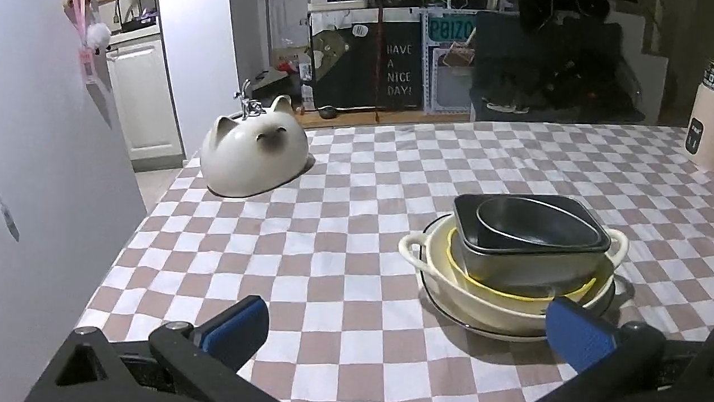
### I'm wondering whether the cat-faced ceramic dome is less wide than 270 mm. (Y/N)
Y

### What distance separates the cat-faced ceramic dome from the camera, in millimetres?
590 mm

